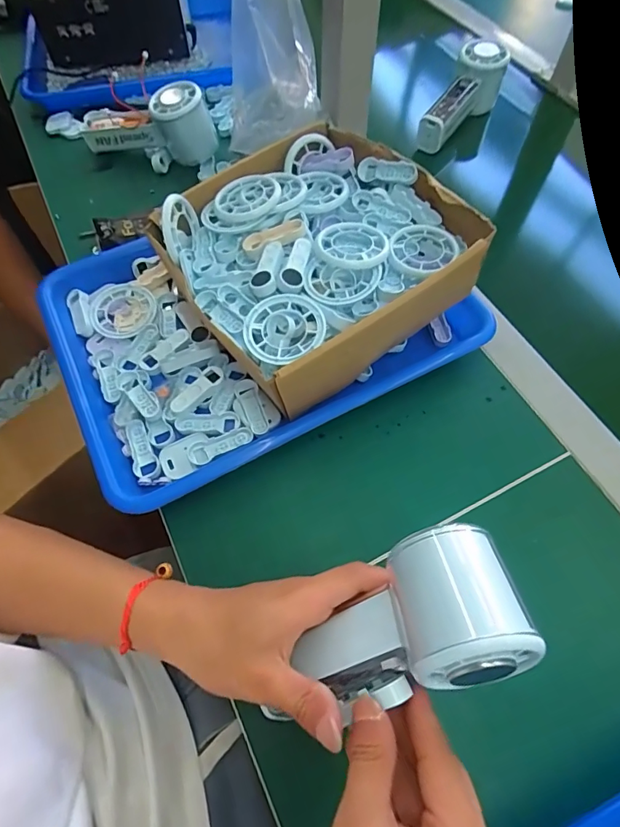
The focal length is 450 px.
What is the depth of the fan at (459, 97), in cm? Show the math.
Edges: (497, 41), (432, 155)
Physical size ≈ 15.5 cm
Size in the image = √((497 - 432)² + (155 - 41)²) = 131 px
Depth = focal length × physical size / size in the image = 450 × 15.5 / 131 = 53.2 cm
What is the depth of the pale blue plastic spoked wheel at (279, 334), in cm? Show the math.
Edges: (242, 330), (327, 330)
Physical size ≈ 6.0 cm
Size in the image = 327 - 242 = 85 px
Depth = focal length × physical size / size in the image = 450 × 6.0 / 85 = 31.8 cm
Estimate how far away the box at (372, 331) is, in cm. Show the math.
Edges: (210, 333), (427, 171)
Physical size ≈ 22.5 cm
Size in the image = √((427 - 210)² + (333 - 171)²) = 271 px
Depth = focal length × physical size / size in the image = 450 × 22.5 / 271 = 37.4 cm
